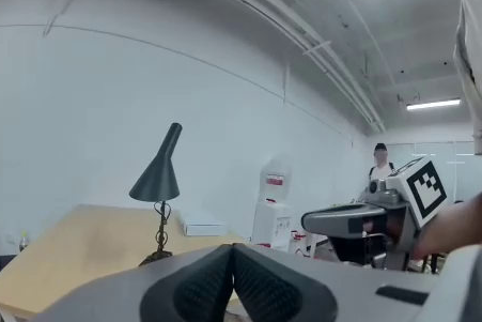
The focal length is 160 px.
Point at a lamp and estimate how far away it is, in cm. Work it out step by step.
Pixel: (157, 185)
Edges: (129, 193), (177, 194)
Span in pixels = sqrt((177 - 129)**2 + (194 - 193)**2) = 48 px
Real span ~ 13.3 cm
Depth = focal length * real span / span in pixels = 160 * 13.3 / 48 = 44.3 cm
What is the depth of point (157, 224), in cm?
89.9
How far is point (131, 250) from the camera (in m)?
0.55
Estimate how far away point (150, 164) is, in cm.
45.0
